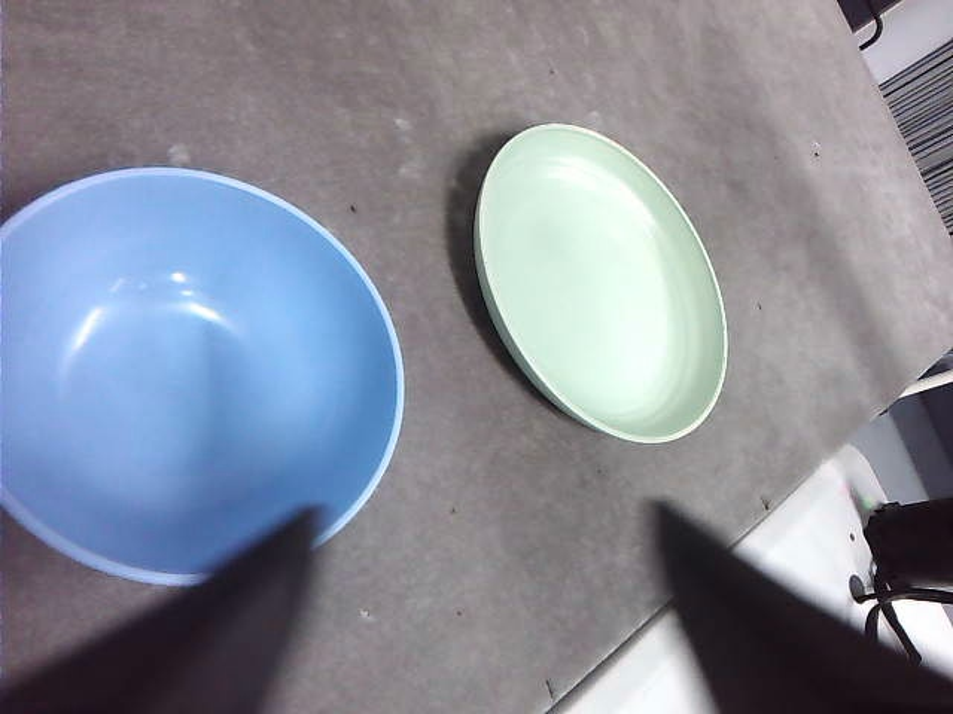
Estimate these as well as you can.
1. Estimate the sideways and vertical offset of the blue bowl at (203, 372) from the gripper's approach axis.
Left by 4.4 inches, down by 1.1 inches.
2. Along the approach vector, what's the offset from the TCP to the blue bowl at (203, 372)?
About 5.5 inches.
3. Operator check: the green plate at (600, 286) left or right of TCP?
Right.
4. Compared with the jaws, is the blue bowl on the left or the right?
Left.
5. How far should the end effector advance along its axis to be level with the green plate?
About 11.8 inches.
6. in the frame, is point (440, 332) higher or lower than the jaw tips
Higher.
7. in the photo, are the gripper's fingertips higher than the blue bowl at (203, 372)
No.
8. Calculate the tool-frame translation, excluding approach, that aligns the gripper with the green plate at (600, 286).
Right by 2.7 inches, down by 1.3 inches.
